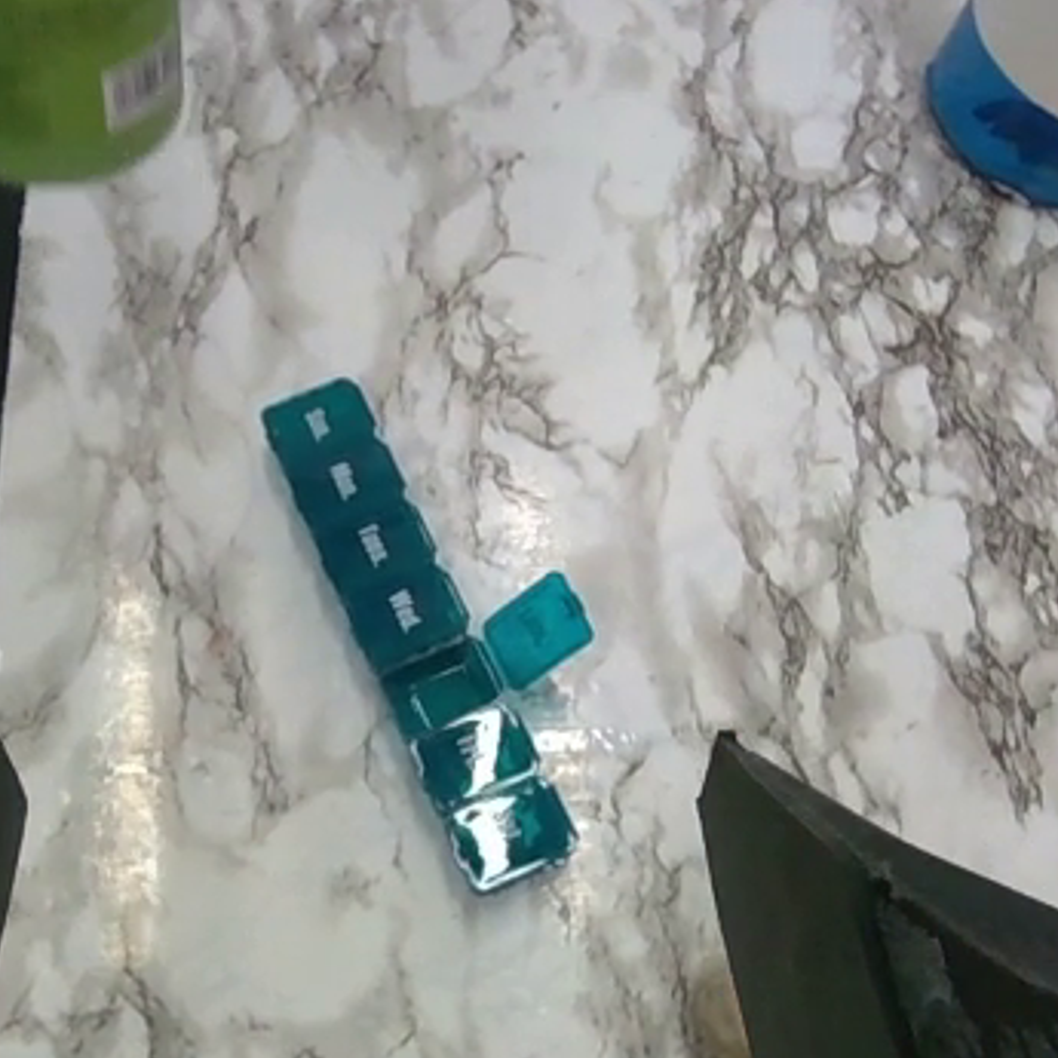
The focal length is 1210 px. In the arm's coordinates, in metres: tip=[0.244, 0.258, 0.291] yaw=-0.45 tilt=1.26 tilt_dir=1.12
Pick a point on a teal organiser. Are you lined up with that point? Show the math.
Teal organiser: at (449, 682)
Where the gripper would land, going straight down: (405, 996)
Gap right in the picture ≈ 0.018 m
Gap up in the picture ≈ 0.104 m
Picture right, in the arm's axes = (cos(yaw), sin(yaw)) = (cos(-0.45), sin(-0.45)) = (0.900, -0.435)
Picture up, in the arm's axes = (-sin(yaw), cos(yaw)) = (0.435, 0.900)
Move = gap right · picture right + gap up · picture up = 0.018 · (0.900, -0.435) + 0.104 · (0.435, 0.900) = (0.061, 0.086) m
Goal = tip + move = (0.244, 0.258) + (0.061, 0.086) = (0.305, 0.344) m
Distance to move = √(0.061² + 0.086²) = 0.105 m
Lined up (within 0.02 m)? 0.105 ≥ 0.02, so no
